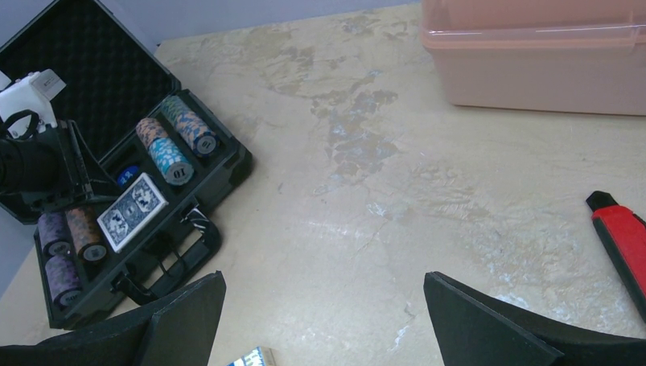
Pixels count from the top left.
Camera-to-spot at pixel (166, 212) range, in mm? No need to be exact.

450 mm.

Camera-to-spot at pixel (349, 169) range, in mm? No need to be exact.

436 mm.

Camera-to-spot at pixel (602, 192) range, in mm? No need to be exact.

304 mm.

